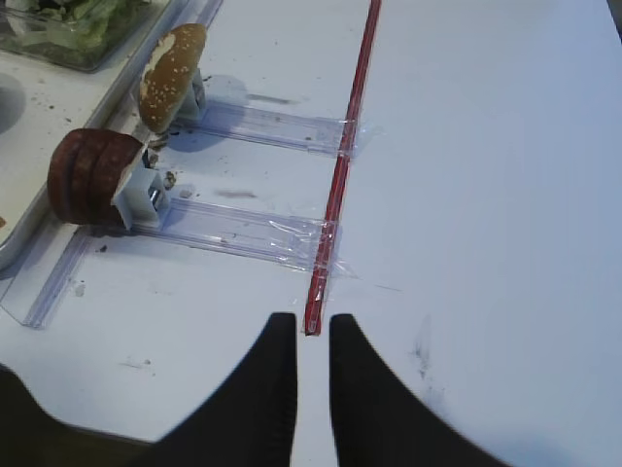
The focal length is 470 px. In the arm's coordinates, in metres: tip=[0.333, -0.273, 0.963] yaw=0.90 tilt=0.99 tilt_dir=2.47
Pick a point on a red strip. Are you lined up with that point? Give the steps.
Red strip: pixel (340, 177)
Where the gripper would land if it went straight down: (306, 460)
Gap right in the picture ≈ 0.025 m
Gap up in the picture ≈ 0.201 m
Picture right, in the arm's axes = (cos(yaw), sin(yaw)) = (cos(0.90), sin(0.90)) = (0.622, 0.783)
Picture up, in the arm's axes = (-sin(yaw), cos(yaw)) = (-0.783, 0.622)
Move = gap right · picture right + gap up · picture up = 0.025 · (0.622, 0.783) + 0.201 · (-0.783, 0.622) = (-0.142, 0.145) m
Target = tip + move = (0.333, -0.273) + (-0.142, 0.145) = (0.191, -0.128) m
Length of the move = √((-0.142)² + 0.145²) = 0.203 m
Lined up (within 0.02 m)? 0.203 ≥ 0.02, so no
